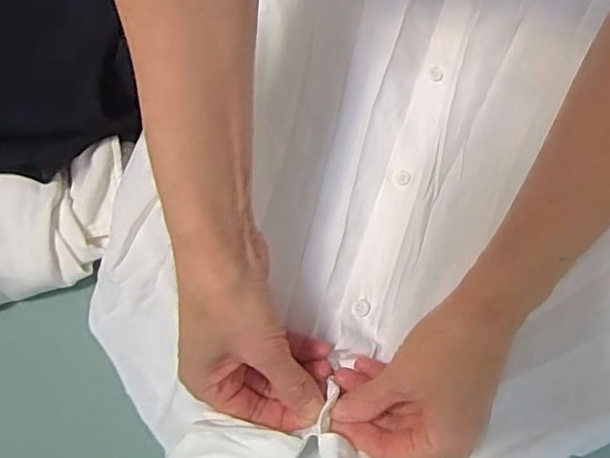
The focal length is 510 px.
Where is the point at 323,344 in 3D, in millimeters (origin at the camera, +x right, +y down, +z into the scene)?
(14, 75, 335)

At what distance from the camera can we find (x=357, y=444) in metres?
0.302

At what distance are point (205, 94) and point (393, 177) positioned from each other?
0.152 metres

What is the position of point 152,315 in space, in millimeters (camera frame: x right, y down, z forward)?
(-97, 58, 375)

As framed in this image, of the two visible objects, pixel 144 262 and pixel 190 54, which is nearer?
pixel 190 54

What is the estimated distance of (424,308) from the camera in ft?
1.115

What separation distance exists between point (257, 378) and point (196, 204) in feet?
0.431

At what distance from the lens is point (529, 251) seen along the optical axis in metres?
0.231

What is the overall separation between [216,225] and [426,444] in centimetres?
16.1

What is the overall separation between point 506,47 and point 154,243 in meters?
0.304

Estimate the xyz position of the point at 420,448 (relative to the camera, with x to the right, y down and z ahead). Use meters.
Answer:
(0.064, 0.121, 0.274)

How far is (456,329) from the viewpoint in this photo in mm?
255

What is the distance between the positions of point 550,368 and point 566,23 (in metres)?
0.278

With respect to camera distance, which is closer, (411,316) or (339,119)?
(411,316)

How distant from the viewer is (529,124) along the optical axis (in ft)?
1.184

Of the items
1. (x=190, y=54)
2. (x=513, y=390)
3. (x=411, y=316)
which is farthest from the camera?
(x=411, y=316)

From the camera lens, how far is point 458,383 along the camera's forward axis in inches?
10.13

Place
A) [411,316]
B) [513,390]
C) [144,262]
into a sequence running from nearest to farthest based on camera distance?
[513,390]
[411,316]
[144,262]

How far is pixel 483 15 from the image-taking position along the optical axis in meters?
0.392

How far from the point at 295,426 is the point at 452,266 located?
14.3 centimetres

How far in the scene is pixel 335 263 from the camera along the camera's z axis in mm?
363

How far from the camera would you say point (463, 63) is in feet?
1.257
